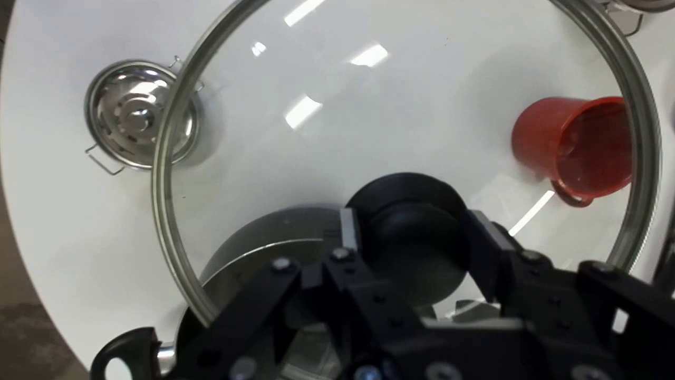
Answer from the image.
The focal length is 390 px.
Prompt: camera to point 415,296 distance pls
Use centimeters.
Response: 15.5 centimeters

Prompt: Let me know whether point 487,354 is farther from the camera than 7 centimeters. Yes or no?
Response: yes

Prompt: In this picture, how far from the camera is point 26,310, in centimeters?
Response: 125.3 centimeters

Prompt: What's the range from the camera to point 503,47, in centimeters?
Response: 39.7 centimeters

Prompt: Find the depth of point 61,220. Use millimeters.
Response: 413 millimeters

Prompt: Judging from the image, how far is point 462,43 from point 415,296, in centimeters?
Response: 31.9 centimeters

